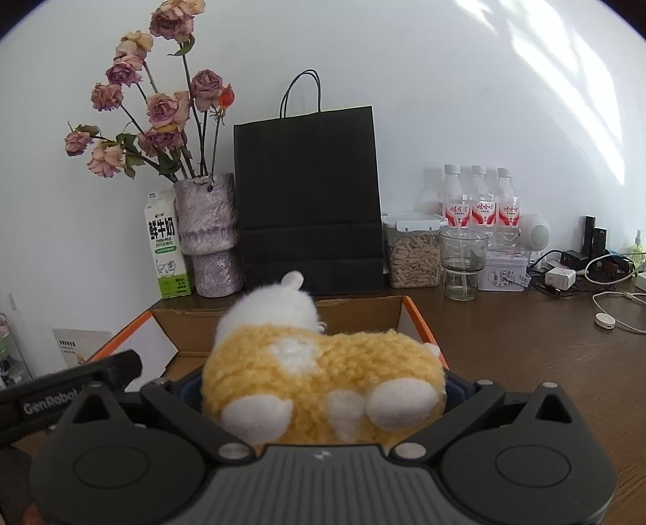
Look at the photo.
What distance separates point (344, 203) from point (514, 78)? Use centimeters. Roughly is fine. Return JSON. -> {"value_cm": 51}
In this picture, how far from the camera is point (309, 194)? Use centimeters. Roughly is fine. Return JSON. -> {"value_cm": 49}
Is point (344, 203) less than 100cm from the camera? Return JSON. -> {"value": true}
